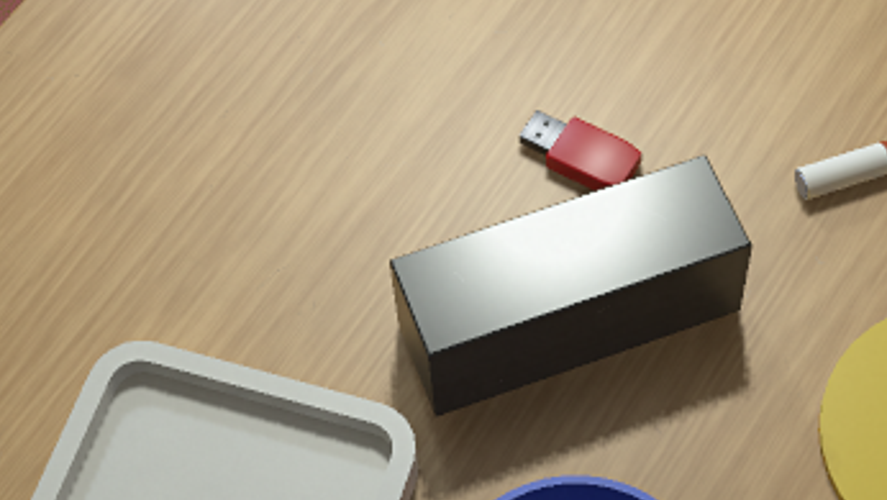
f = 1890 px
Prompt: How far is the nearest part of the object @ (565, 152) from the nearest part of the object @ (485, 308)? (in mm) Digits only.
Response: 18

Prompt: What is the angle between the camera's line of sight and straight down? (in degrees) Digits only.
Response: 30

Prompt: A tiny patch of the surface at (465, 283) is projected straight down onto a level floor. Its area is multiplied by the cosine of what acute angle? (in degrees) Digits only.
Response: 0

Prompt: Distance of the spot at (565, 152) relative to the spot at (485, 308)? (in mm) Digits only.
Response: 87

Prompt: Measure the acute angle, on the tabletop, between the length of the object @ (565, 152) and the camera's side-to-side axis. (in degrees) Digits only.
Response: 31

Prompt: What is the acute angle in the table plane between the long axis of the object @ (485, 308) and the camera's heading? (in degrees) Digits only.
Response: 75

